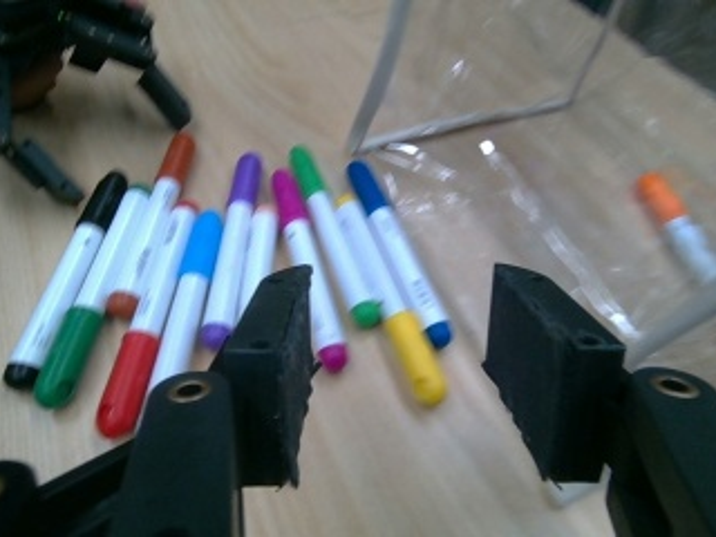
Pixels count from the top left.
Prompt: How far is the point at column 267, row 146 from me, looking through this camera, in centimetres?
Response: About 33.4 centimetres from the camera.

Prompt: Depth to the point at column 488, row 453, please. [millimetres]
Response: 221 millimetres from the camera.

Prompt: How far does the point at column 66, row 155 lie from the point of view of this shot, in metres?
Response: It's 0.311 metres away.

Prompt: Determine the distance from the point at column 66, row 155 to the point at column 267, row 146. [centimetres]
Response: 12.8 centimetres or so.

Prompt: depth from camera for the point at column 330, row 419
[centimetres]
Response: 22.4 centimetres.

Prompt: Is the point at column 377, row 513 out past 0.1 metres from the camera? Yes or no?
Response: yes

